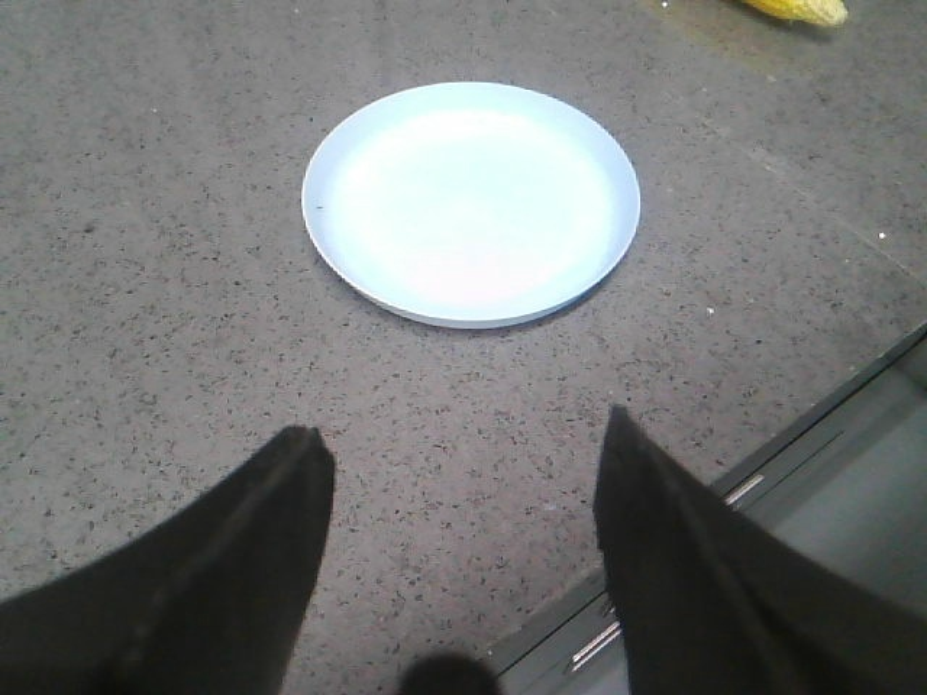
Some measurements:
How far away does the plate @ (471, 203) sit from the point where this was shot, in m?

0.404 meters

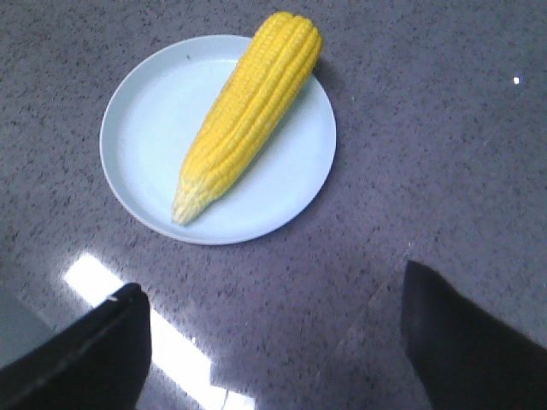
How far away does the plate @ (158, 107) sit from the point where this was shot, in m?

0.357 meters

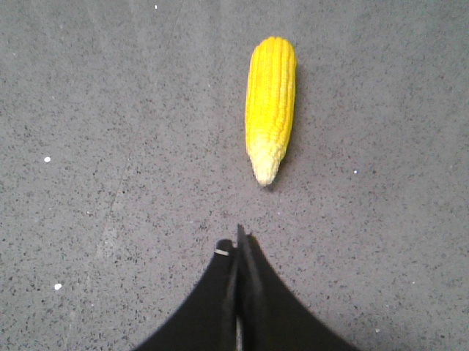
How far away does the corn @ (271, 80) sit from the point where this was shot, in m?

0.355 meters

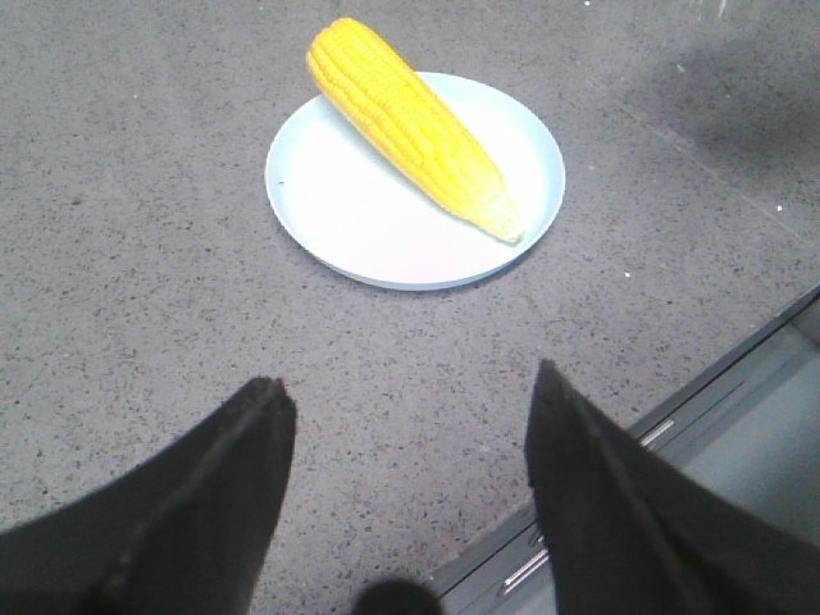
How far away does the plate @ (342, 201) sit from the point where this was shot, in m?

0.391 meters

